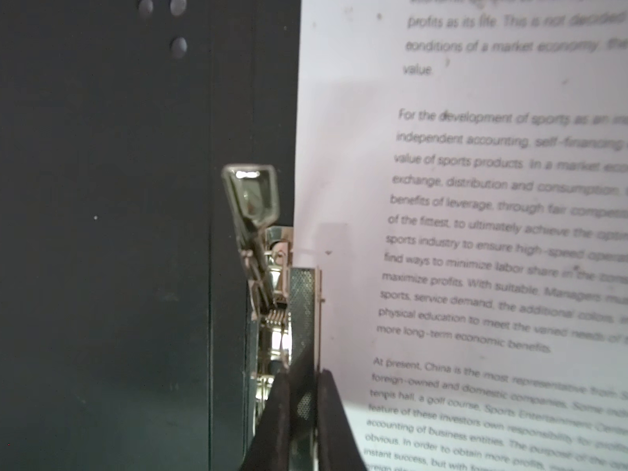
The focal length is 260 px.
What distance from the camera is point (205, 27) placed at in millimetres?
105

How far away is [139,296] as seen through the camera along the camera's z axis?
123 mm

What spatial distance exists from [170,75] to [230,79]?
0.090 ft

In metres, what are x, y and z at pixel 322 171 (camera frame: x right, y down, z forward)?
(0.003, -0.023, 0.101)

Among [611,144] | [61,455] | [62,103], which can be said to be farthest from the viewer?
[61,455]

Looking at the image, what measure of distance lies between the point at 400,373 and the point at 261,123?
4.36 inches

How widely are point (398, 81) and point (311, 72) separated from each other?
0.103ft

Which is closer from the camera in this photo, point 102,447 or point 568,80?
point 568,80

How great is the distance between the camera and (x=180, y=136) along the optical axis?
0.110 metres

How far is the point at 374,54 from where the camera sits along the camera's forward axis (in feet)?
0.312

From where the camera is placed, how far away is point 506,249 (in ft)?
0.322

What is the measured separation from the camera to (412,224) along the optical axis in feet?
0.330

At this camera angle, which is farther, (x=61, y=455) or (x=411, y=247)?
(x=61, y=455)

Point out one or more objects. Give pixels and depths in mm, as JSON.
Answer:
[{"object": "metal clip", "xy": [301, 293], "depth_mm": 90}]

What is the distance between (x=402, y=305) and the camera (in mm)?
106

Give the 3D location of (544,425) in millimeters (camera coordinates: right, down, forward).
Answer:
(87, 67, 104)

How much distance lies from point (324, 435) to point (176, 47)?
0.141 metres

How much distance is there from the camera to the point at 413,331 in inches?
4.19
